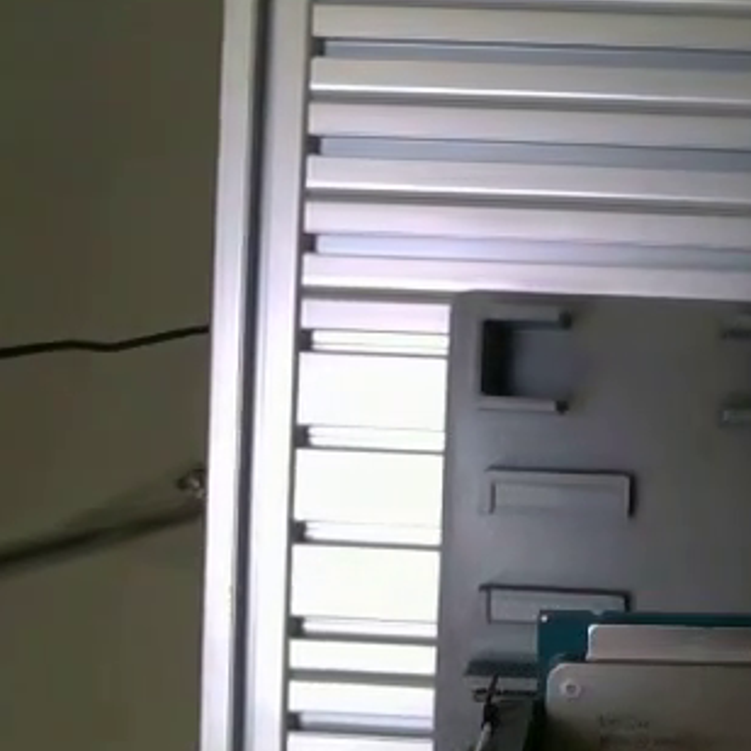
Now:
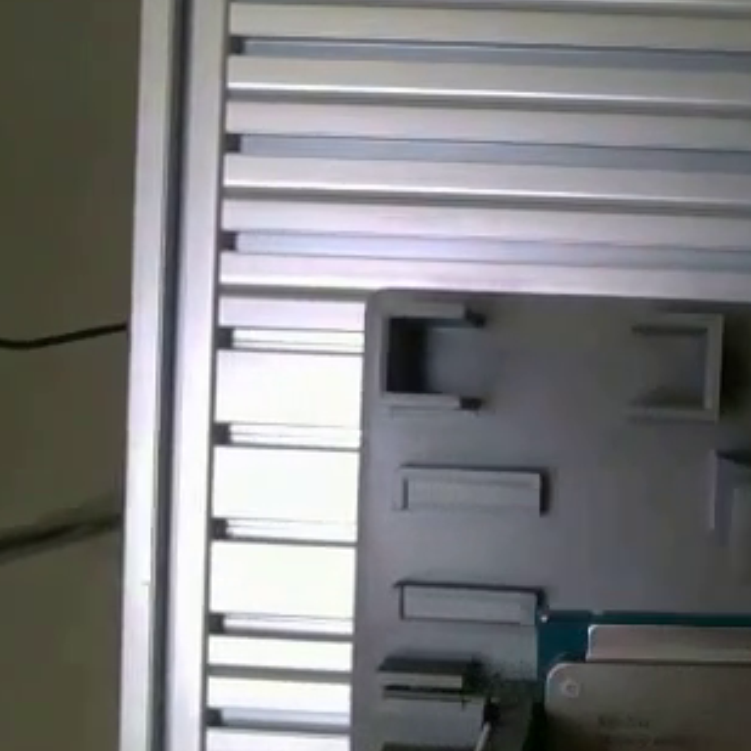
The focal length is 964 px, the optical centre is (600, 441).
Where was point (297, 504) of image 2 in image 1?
[379, 507]
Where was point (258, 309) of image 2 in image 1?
[341, 312]
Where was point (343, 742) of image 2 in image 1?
[427, 745]
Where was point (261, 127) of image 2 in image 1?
[343, 129]
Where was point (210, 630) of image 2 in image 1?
[290, 634]
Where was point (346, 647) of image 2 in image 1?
[429, 651]
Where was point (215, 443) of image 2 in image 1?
[296, 445]
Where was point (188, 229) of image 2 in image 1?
[269, 231]
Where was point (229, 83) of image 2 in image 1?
[312, 85]
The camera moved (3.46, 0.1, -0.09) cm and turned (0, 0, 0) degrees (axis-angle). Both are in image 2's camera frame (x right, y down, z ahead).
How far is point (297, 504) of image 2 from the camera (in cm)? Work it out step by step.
Match in image 1: (379, 507)
Lens distortion: small
Corrected for the turn = (379, 507) rotated by (0, 0, 0) degrees = (379, 507)
Disparity in x = 379 - 297 = 82 px
Pixels from centre = 379 - 600 = -221 px
Depth = (focal length · move right - pixels from centre · move ahead) / disparity = (964 · 3.46 - (-221) · (-0.09)) / 82 = (3335.44 - 19.89) / 82 = 3315.55 / 82 = 40.4 cm
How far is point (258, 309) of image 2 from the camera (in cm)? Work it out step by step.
Match in image 1: (341, 312)
Lens distortion: small
Corrected for the turn = (341, 312) rotated by (0, 0, 0) degrees = (341, 312)
Disparity in x = 341 - 258 = 83 px
Pixels from centre = 341 - 600 = -259 px
Depth = (focal length · move right - pixels from centre · move ahead) / disparity = (964 · 3.46 - (-259) · (-0.09)) / 83 = (3335.44 - 23.31) / 83 = 3312.13 / 83 = 39.9 cm
